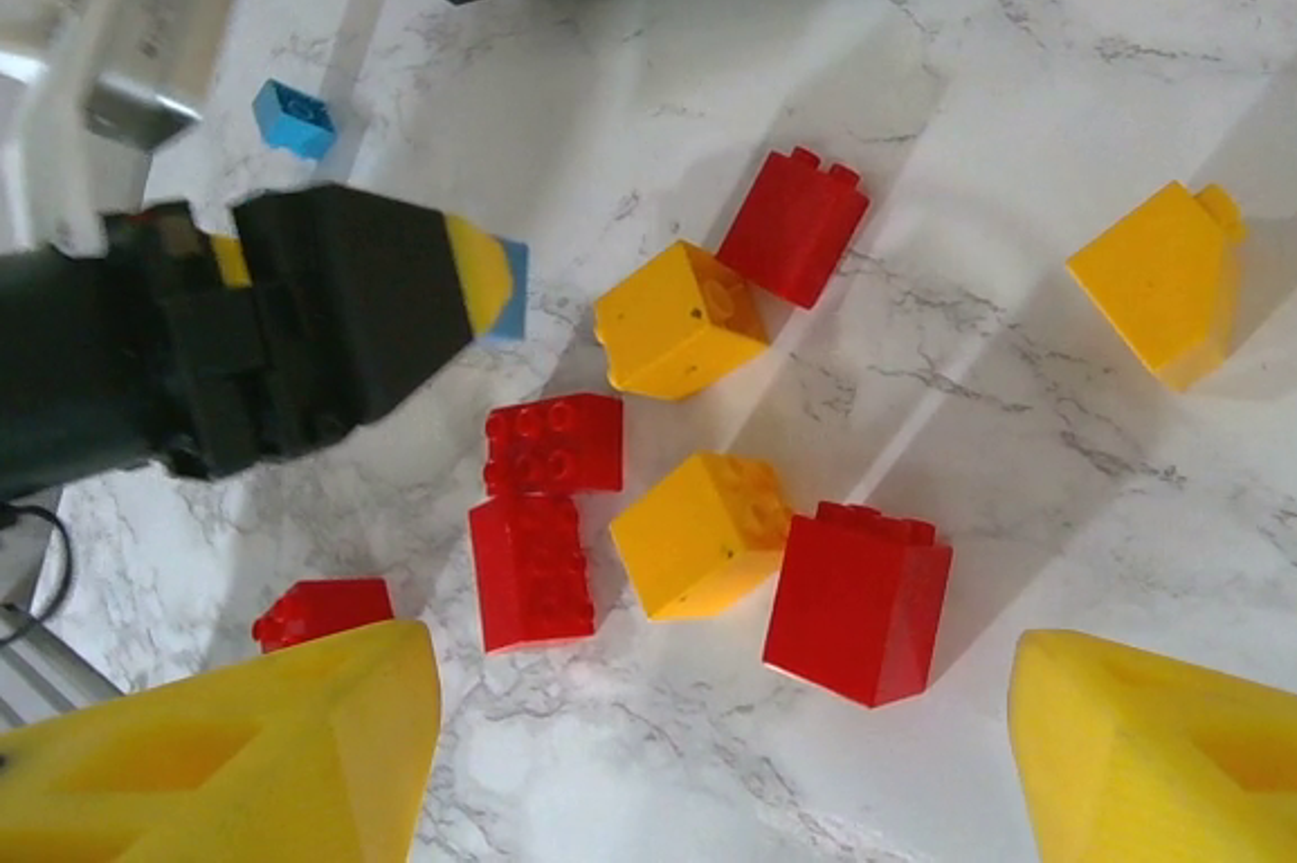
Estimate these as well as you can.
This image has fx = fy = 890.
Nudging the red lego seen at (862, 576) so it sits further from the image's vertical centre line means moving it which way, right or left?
right
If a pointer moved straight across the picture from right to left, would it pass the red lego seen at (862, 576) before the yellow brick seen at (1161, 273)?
no
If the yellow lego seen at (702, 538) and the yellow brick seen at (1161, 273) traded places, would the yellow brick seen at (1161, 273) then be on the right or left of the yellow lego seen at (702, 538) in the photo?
left
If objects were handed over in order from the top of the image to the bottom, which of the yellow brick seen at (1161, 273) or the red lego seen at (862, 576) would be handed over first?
the yellow brick
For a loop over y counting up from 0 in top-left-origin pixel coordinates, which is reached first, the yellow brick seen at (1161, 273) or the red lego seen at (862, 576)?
the yellow brick
